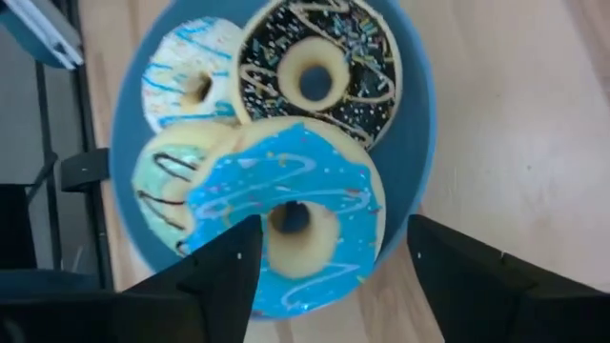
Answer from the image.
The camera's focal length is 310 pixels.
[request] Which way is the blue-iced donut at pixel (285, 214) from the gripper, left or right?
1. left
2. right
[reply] 1. left
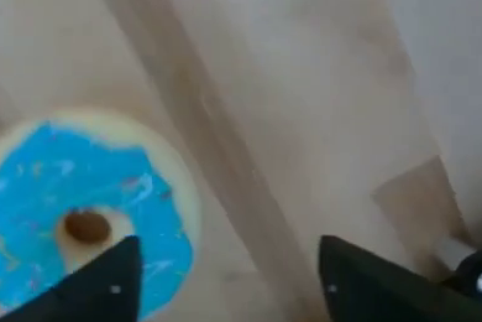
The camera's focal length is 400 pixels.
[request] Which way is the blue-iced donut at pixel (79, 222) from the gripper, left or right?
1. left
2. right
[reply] 1. left
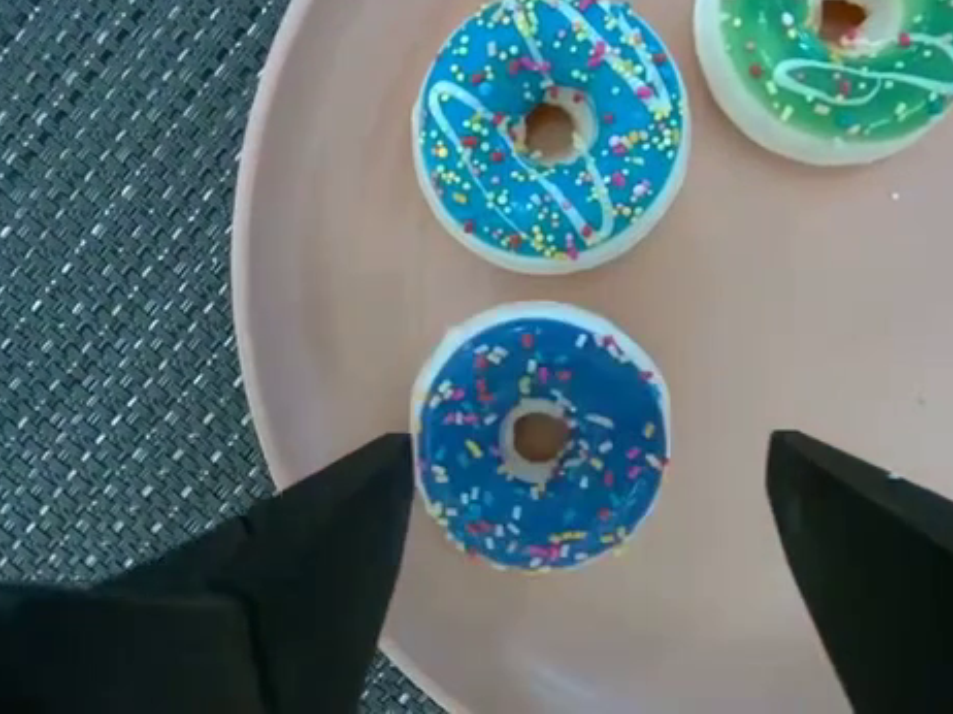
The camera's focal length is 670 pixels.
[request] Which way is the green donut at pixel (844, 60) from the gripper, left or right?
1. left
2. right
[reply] 2. right
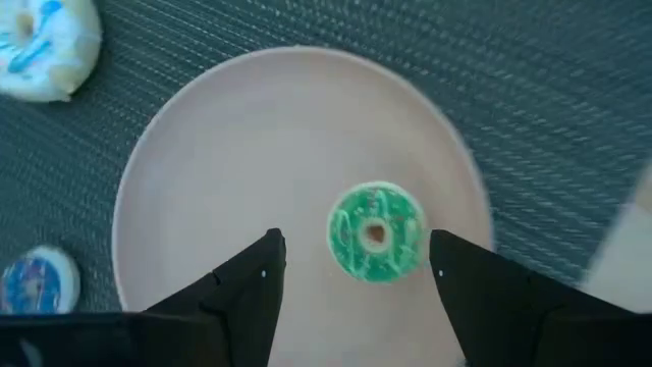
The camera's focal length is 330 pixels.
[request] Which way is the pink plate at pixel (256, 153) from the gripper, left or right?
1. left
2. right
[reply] 1. left
